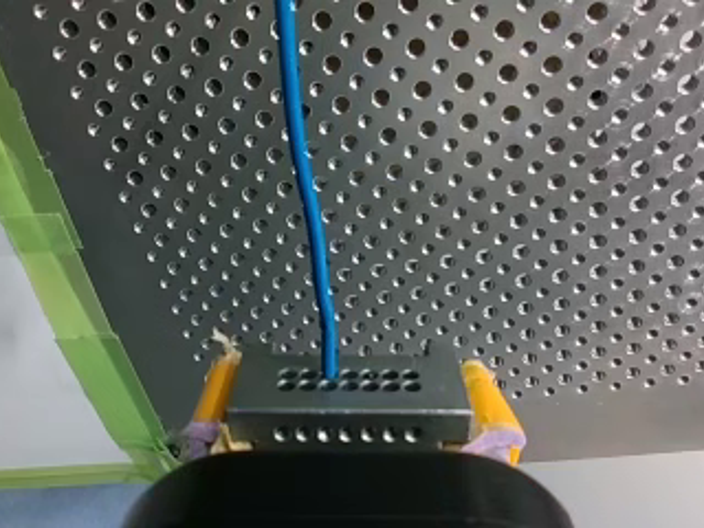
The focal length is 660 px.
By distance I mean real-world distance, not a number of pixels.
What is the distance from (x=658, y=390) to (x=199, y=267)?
0.922 feet

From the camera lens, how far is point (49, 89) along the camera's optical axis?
0.326 m

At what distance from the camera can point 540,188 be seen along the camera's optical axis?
33.1 centimetres

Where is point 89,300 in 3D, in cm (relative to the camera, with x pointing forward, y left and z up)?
(39.8, 15.9, -2.2)

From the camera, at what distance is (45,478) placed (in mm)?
506

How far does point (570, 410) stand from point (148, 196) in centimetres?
28.6

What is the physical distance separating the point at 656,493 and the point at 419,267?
252 mm

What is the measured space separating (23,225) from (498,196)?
262 millimetres

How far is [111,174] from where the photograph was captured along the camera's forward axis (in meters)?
0.349

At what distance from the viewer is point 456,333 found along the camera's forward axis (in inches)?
15.67

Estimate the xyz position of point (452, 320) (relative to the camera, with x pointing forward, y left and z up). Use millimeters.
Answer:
(393, -59, -33)

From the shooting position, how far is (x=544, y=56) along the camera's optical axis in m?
0.296

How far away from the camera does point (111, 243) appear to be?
37.3cm

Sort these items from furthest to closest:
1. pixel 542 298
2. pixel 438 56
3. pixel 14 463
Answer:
pixel 14 463 > pixel 542 298 > pixel 438 56

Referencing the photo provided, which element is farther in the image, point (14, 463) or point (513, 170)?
point (14, 463)

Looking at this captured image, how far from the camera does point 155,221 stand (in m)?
0.363

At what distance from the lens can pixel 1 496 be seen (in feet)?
1.746

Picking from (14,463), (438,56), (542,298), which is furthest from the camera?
(14,463)

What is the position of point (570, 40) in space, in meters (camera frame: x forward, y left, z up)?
(0.296, -0.096, 0.098)

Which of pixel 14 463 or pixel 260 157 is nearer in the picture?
pixel 260 157

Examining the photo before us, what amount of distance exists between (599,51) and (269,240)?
188mm

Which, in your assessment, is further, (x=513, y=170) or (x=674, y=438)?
(x=674, y=438)

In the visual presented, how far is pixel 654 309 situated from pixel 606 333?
0.028m
